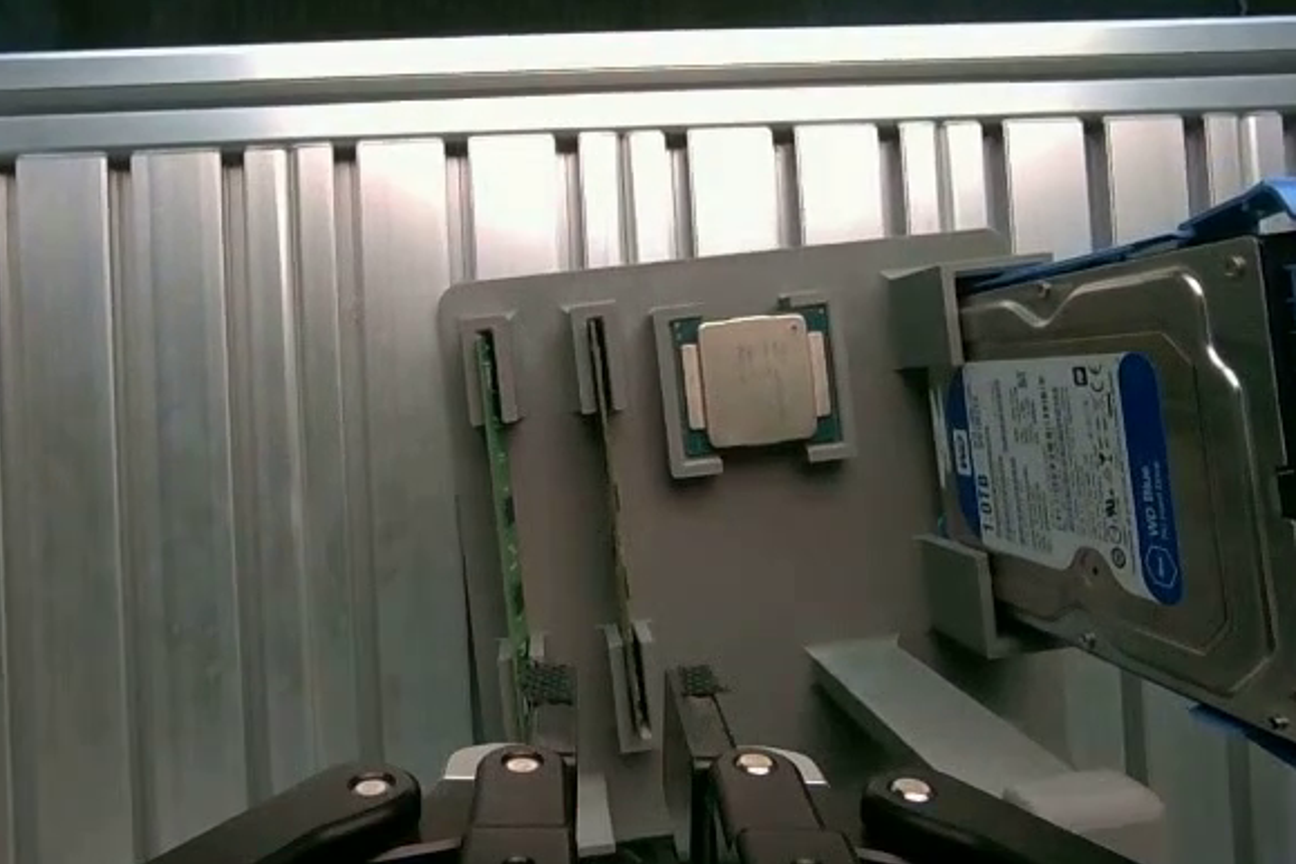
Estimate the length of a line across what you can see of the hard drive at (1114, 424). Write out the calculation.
Physical size ~ 10.3 cm
Endpoints: (1114, 258), (1114, 661)
Size in the image = 661 - 258 = 403 px
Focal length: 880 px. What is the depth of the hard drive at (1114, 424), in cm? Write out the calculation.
Distance = focal length * physical size / size in the image = 880 * 10.3 / 403 = 22.5 cm
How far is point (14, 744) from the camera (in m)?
0.301
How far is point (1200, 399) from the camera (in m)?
0.185
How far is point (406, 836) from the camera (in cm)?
9.8
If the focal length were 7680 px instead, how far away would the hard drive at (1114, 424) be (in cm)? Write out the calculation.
Distance = focal length * physical size / size in the image = 7680 * 10.3 / 403 = 196.3 cm
